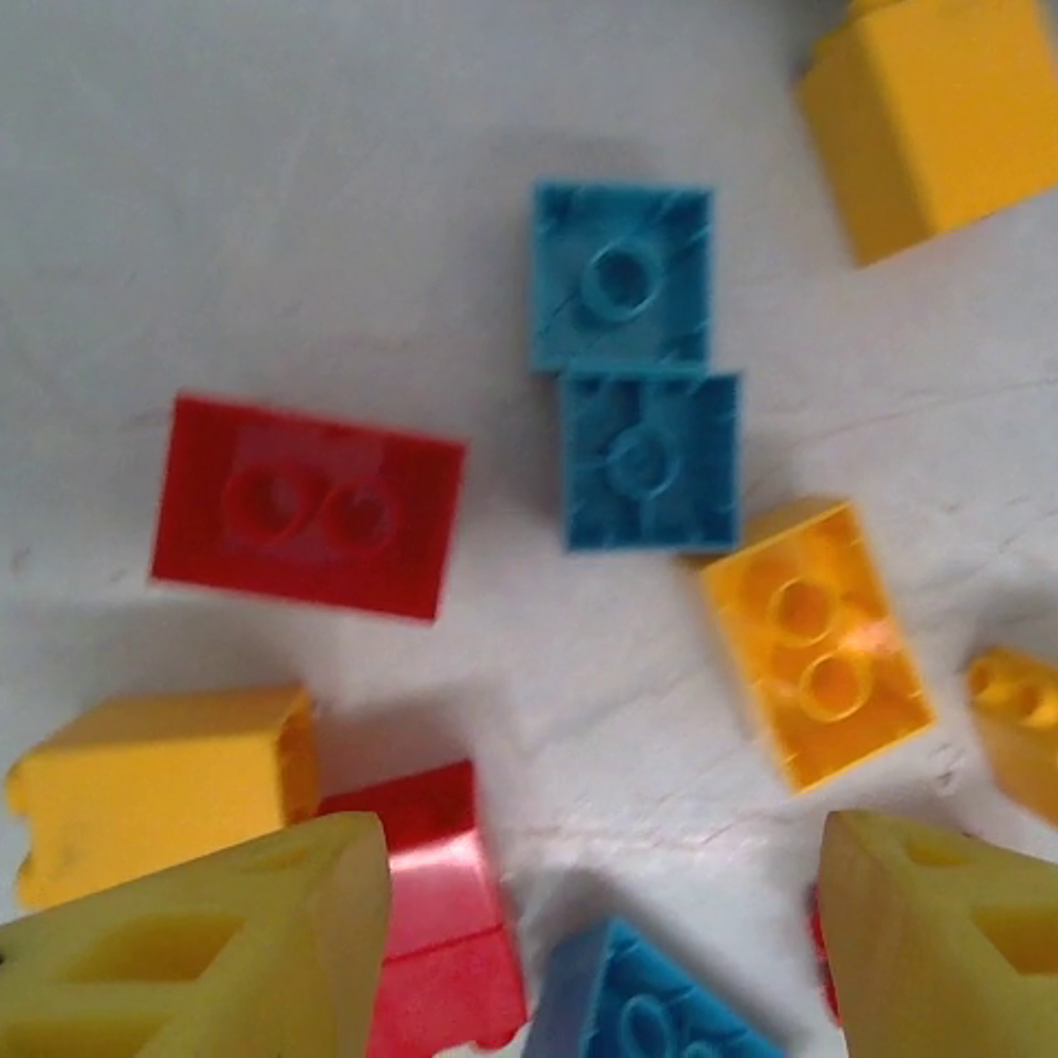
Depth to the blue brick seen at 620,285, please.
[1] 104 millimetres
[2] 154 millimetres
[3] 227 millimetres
2
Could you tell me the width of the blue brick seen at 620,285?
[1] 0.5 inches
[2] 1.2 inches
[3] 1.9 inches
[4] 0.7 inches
2
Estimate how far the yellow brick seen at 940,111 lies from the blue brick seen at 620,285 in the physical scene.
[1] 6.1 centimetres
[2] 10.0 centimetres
1
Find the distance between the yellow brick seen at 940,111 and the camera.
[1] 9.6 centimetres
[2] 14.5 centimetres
2
